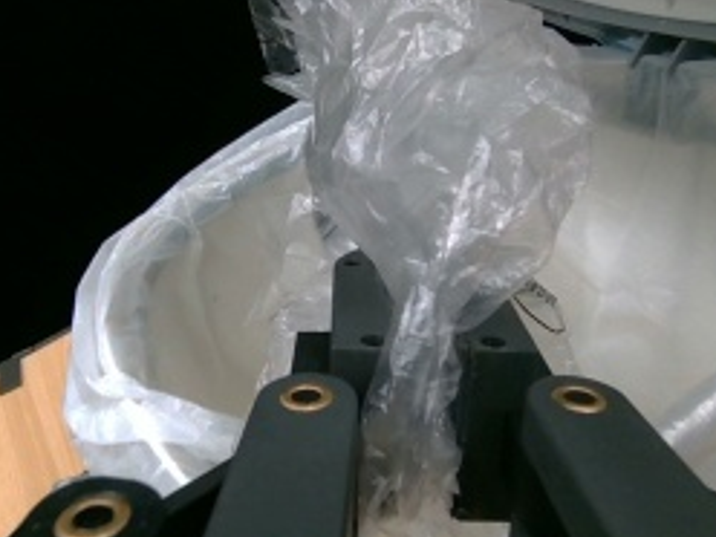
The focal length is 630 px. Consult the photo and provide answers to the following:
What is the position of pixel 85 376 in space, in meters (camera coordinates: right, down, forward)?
(-0.071, 0.028, 0.163)

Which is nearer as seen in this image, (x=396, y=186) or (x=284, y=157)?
(x=396, y=186)

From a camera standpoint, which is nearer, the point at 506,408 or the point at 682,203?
the point at 506,408

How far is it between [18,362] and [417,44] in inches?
22.69

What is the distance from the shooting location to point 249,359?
0.26 meters

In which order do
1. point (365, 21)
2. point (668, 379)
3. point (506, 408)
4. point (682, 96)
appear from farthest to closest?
point (668, 379)
point (682, 96)
point (365, 21)
point (506, 408)

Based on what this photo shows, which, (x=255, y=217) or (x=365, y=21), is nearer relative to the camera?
(x=365, y=21)

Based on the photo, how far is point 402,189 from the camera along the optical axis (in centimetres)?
10.2

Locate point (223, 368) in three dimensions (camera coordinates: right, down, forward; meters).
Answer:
(-0.054, 0.040, 0.250)

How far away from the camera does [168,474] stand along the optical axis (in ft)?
0.41

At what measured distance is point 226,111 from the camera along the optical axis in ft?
3.96

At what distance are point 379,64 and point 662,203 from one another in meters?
0.15

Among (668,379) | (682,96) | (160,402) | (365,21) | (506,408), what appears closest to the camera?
(506,408)

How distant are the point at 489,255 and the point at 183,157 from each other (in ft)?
3.92

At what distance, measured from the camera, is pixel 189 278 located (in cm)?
22.9

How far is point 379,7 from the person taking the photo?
0.12 metres

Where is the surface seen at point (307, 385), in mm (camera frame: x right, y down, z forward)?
(-6, 14, 76)

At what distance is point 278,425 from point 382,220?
0.147ft

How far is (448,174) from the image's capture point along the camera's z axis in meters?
0.10

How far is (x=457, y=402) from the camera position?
3.42 inches

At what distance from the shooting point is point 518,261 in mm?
96

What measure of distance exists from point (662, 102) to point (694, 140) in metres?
0.02

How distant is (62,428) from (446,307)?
49.0cm
